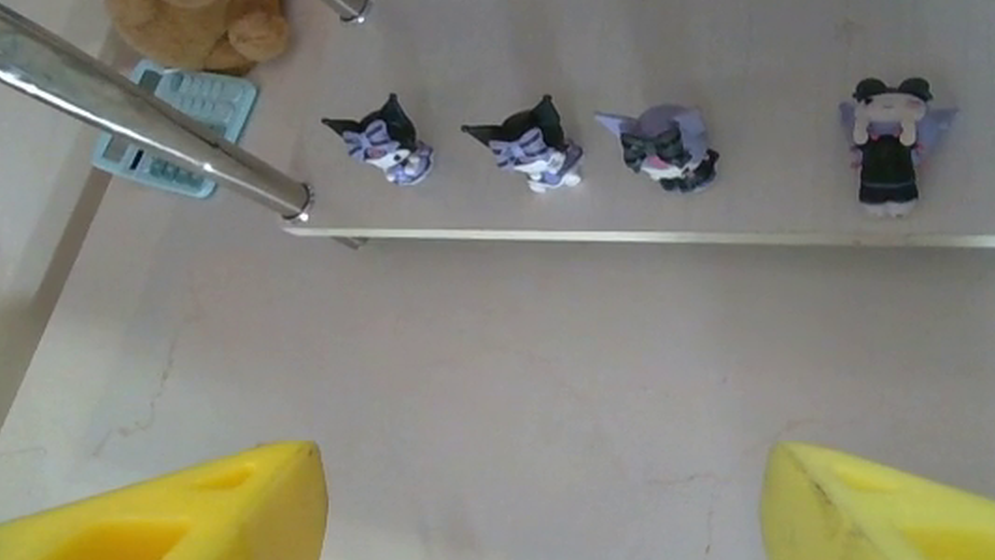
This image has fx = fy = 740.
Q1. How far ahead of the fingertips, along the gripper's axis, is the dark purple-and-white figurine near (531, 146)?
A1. around 0.282 m

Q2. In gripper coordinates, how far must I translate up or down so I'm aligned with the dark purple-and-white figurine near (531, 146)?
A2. 0.064 m down

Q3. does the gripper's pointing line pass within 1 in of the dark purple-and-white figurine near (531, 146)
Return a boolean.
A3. false

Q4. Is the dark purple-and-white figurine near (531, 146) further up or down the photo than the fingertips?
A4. up

